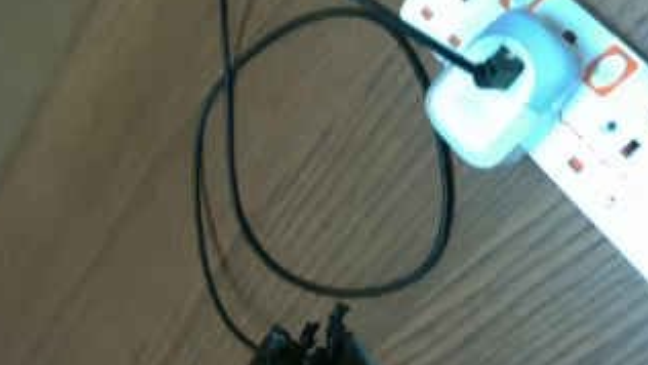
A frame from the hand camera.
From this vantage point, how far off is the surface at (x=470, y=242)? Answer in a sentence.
In camera coordinates, the surface at (x=470, y=242) has a depth of 37.0 cm.

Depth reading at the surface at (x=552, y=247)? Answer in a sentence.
The z-distance from the camera to the surface at (x=552, y=247) is 34.2 cm.

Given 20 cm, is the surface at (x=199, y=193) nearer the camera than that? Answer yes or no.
No

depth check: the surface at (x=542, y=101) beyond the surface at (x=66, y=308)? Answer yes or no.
No

